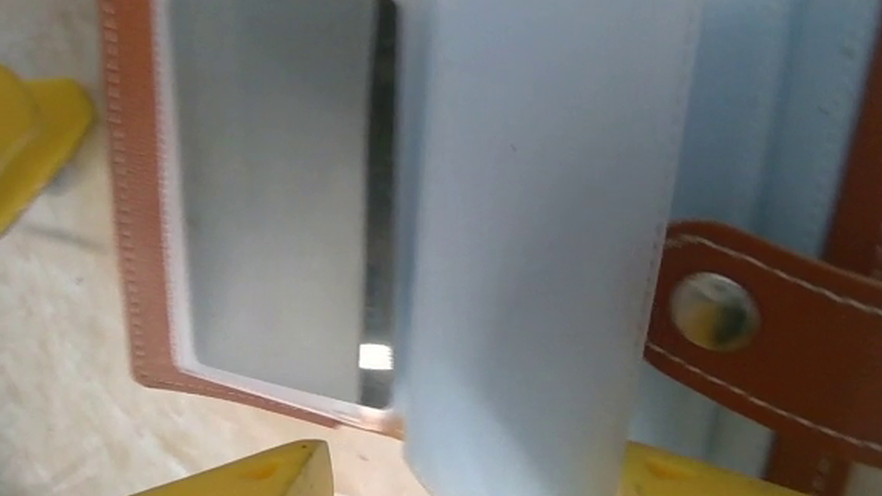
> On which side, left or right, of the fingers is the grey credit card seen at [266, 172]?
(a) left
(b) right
(a) left
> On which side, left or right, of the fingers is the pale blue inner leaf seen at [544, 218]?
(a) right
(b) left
(a) right
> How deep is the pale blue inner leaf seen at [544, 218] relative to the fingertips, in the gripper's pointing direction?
0.010 meters.
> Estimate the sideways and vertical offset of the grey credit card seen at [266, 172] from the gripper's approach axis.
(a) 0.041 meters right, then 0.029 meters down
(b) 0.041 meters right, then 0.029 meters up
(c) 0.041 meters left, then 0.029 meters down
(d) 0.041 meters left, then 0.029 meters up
(d) 0.041 meters left, then 0.029 meters up
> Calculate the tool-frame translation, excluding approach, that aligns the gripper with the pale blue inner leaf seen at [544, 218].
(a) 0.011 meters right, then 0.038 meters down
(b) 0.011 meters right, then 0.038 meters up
(b) 0.011 meters right, then 0.038 meters up
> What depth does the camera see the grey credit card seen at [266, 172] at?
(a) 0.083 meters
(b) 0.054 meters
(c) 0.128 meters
(c) 0.128 meters
